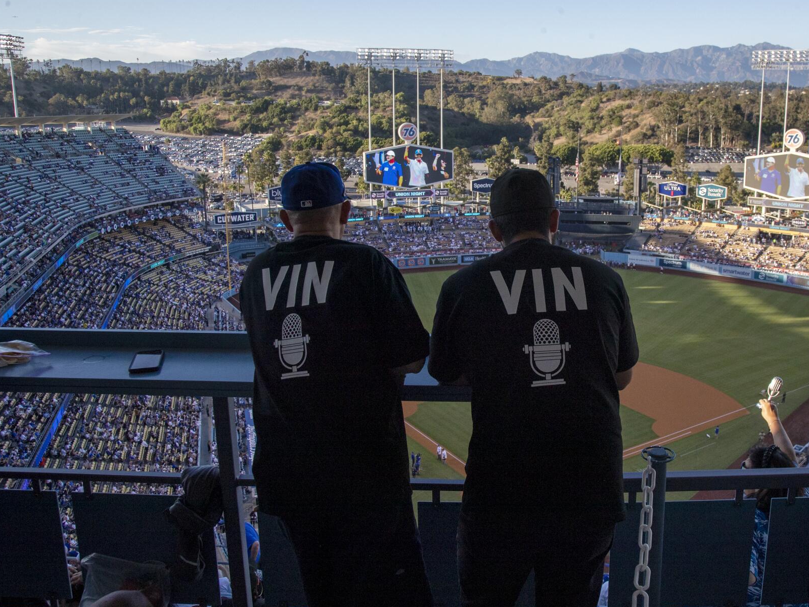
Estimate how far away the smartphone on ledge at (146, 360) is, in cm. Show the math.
Opposite edges: (130, 363), (162, 360)
Actual span ≈ 12.7 cm
Apparent span = sqrt((162 - 130)^2 + (363 - 360)^2) = 32 px
Focal length ≈ 710 px
Depth = focal length * actual span / apparent span = 710 * 12.7 / 32 = 281.8 cm
